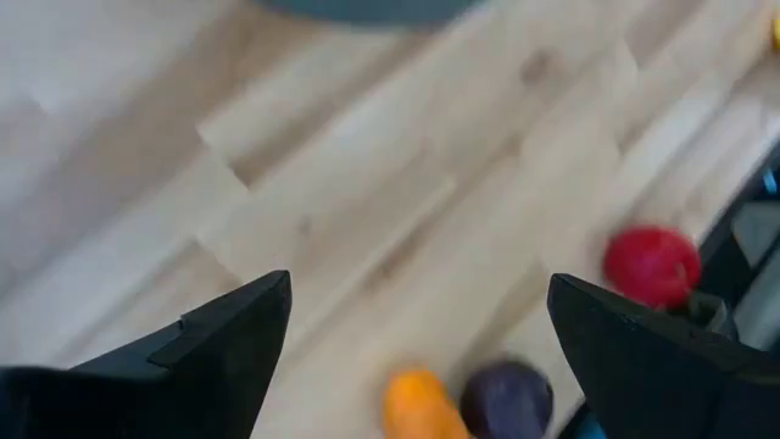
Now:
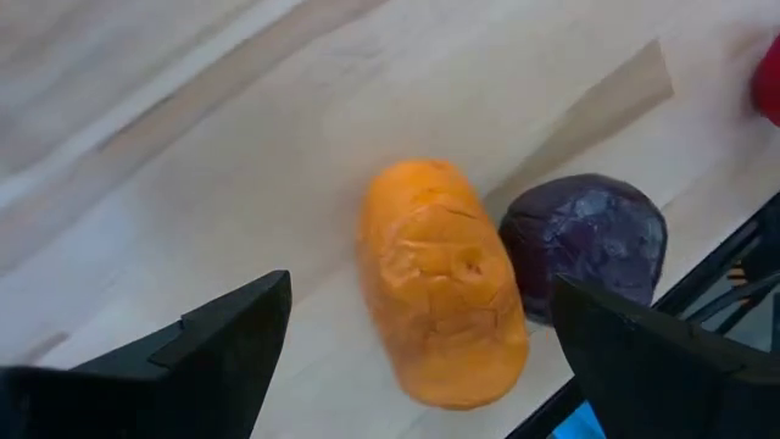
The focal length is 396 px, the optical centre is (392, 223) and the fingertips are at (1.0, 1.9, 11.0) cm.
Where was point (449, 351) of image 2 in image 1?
out of view
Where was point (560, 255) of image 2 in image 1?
[494, 415]
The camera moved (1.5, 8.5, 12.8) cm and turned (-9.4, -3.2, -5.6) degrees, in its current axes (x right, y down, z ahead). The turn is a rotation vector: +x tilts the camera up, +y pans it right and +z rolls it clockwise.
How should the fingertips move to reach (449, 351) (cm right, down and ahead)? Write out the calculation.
Same point in image 1: out of view, so can't triangulate
Estimated depth ≈ 11.8 cm
Right of the camera = (x − centre x) × depth ÷ focal length = (449 − 392) × 11.8 ÷ 396 = 1.7 cm
Down from the camera = (y − centre y) × depth ÷ focal length = (351 − 223) × 11.8 ÷ 396 = 3.8 cm
From the fingertips = (right, down, depth) − fingertips = (1.7, 3.8, 11.8) − (1.0, 1.9, 11.0) = (0.7, 1.9, 0.8) cm
Between the fingers? no
